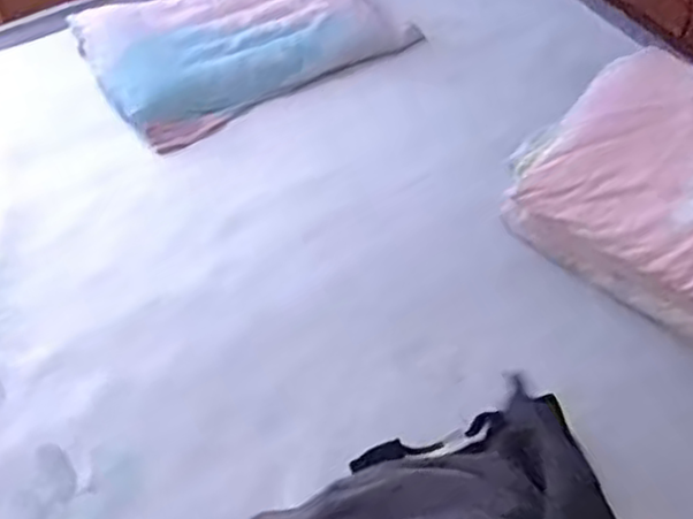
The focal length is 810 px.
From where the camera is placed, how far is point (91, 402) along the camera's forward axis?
46.87 inches

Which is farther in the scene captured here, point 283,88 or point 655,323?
point 283,88

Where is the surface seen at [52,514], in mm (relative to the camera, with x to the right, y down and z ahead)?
(-391, 339, 1078)

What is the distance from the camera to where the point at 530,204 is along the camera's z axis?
1.373m

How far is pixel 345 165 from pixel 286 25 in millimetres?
306

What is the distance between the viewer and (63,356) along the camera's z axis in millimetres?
1235

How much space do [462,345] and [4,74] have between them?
1076 mm

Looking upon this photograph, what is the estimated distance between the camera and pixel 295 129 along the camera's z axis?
5.421 ft

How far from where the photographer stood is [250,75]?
1622mm

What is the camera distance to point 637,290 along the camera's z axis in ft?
4.240

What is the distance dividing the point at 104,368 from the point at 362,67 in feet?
2.772

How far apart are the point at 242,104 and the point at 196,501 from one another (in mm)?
808

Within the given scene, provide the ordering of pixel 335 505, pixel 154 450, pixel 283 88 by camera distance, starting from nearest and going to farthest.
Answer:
pixel 335 505 < pixel 154 450 < pixel 283 88

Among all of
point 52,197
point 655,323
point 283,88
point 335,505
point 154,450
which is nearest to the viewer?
point 335,505

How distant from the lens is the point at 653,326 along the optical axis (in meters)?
1.312

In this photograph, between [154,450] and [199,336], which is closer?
[154,450]

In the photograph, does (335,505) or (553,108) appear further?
(553,108)

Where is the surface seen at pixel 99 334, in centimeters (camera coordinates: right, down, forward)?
(-39.0, 11.8, 127.3)

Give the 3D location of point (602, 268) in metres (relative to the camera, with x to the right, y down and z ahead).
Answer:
(0.415, 0.015, 1.319)

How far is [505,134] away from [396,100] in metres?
0.248

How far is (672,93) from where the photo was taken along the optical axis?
1.333 m

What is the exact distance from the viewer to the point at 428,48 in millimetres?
1763

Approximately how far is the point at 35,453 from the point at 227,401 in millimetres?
299
